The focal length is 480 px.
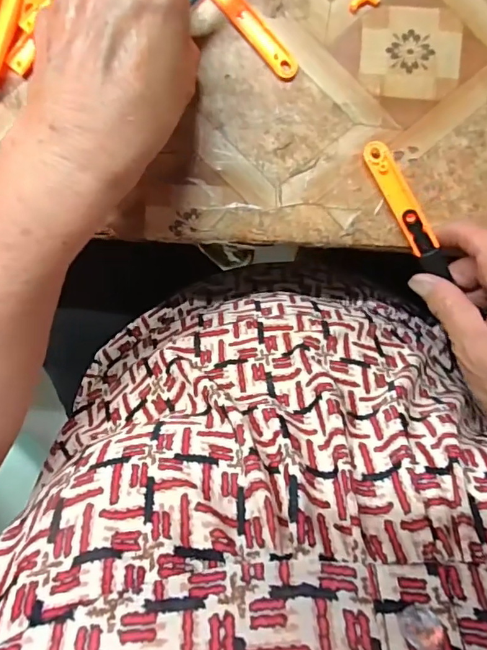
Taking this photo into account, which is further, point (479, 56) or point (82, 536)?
point (479, 56)

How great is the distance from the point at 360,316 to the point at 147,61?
0.22 metres

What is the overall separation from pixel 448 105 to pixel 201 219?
174mm

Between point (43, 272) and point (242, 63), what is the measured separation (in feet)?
0.60

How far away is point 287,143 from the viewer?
11.56 inches

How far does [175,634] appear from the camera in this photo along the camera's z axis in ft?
0.53

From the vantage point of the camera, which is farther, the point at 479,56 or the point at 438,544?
the point at 479,56

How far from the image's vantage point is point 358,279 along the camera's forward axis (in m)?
0.43

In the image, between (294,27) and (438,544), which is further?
(294,27)

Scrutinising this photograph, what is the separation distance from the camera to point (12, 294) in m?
0.22

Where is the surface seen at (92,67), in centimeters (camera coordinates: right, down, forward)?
(-6.6, -11.2, 19.6)

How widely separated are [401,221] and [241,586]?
0.711 feet

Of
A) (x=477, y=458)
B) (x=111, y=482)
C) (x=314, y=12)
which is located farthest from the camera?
(x=314, y=12)

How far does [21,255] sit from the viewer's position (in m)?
0.21

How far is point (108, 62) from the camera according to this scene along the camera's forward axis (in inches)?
7.74

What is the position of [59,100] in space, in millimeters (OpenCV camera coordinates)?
(-79, -97, 196)

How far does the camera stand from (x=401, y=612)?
0.563 feet

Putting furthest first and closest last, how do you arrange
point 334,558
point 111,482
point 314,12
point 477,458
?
point 314,12 > point 477,458 > point 111,482 > point 334,558

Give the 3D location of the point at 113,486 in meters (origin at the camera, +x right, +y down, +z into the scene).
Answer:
(-0.053, 0.064, 0.204)

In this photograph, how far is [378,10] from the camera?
0.28 m

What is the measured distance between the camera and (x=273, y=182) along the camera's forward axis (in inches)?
11.70

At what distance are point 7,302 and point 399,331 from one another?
0.807 ft

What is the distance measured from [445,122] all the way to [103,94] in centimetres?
21.5
